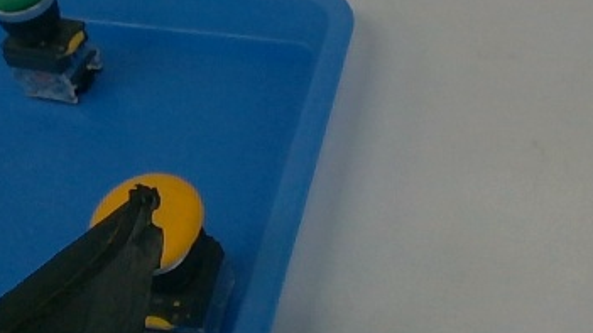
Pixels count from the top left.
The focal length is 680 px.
Q1. which way sideways does the yellow button need to go in the picture to line up with the gripper?
[A] right [B] left
A1. [A]

Q2. Would the fingertips end up beyond the yellow button if the gripper moved forward exactly 200 mm?
[A] No [B] Yes
A2. [B]

